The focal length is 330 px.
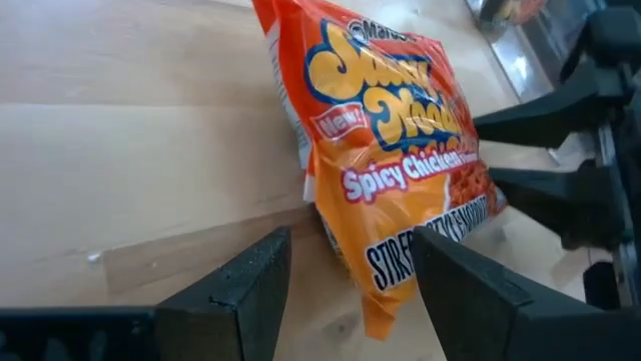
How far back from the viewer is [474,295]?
7.0 centimetres

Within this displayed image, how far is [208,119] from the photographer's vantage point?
11.9 cm

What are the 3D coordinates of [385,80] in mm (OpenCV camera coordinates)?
(24, -41, 128)

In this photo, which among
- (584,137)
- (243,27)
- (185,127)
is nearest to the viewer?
(185,127)

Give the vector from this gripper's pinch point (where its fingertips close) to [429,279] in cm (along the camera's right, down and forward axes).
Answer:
(2.0, 0.8, -1.8)

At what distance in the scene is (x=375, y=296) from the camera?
0.106 m

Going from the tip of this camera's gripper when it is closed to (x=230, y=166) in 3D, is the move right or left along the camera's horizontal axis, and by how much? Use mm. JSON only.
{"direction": "left", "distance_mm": 44}

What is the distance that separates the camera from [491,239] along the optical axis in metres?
0.208

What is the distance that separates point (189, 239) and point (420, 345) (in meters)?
0.107

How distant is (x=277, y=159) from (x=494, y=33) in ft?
1.108

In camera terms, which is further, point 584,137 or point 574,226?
point 584,137

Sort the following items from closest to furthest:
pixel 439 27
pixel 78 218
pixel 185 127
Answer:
pixel 78 218, pixel 185 127, pixel 439 27

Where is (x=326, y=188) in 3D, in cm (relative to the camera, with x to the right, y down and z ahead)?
(0.1, 0.2, 11.0)

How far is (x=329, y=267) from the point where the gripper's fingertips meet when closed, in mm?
24

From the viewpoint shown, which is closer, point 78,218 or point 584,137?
point 78,218

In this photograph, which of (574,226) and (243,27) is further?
(574,226)

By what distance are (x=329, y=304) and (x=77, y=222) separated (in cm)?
8.4

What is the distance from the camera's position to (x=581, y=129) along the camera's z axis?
20.5cm

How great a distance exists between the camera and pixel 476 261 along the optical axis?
0.256ft

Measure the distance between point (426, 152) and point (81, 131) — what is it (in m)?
0.119

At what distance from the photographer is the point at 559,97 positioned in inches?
7.78

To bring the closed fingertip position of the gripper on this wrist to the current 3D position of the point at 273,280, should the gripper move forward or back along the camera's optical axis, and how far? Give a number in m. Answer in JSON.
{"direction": "back", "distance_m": 0.027}

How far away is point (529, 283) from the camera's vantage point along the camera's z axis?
67 millimetres

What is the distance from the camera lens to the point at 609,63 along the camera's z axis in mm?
192

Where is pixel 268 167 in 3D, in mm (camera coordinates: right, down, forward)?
(-21, -6, 127)

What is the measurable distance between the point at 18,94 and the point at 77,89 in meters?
0.013

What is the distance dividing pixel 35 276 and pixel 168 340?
0.211 ft
